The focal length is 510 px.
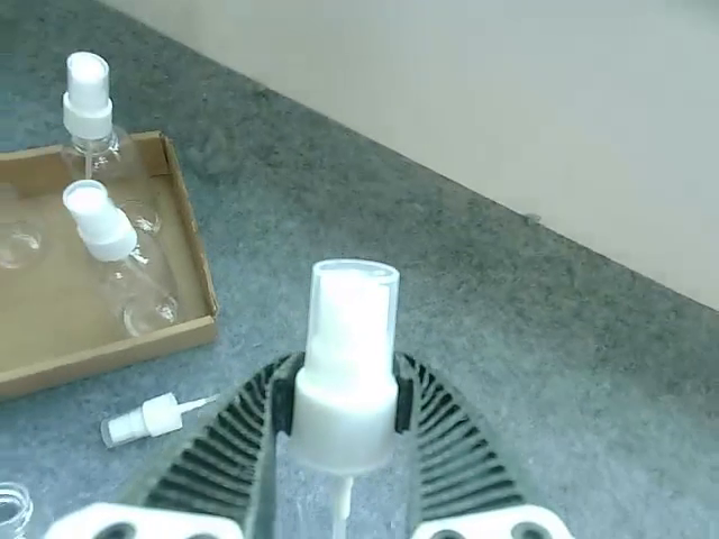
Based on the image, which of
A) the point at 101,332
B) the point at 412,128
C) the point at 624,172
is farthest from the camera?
the point at 412,128

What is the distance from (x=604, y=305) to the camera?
0.413 metres

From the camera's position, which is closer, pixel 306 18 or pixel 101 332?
pixel 101 332

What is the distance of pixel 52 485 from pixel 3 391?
61mm

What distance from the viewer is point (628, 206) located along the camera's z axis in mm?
385

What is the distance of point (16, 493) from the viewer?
0.289 meters

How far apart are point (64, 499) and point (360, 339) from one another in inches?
10.99

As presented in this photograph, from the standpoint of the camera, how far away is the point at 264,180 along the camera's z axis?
413 millimetres

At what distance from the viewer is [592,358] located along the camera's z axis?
0.391m

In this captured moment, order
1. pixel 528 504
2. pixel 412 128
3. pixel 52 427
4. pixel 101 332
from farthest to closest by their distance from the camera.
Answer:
1. pixel 412 128
2. pixel 101 332
3. pixel 52 427
4. pixel 528 504

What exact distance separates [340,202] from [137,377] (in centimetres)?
19.8

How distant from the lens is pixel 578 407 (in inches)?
14.64

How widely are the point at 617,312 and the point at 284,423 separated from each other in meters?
0.370

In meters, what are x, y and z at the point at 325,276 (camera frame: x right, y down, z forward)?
(-0.010, 0.001, 0.109)

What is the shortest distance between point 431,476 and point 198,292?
0.991 feet

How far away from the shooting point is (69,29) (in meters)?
0.449

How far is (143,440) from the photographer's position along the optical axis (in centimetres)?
31.3

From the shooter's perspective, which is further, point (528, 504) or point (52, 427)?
point (52, 427)

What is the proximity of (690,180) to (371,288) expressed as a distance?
0.328 m

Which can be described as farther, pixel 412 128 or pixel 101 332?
pixel 412 128

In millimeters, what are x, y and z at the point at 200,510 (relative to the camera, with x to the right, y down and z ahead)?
(-27, 37, 79)

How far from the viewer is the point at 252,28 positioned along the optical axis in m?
0.413

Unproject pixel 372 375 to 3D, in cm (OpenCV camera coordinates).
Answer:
(0.0, 2.3, 11.0)
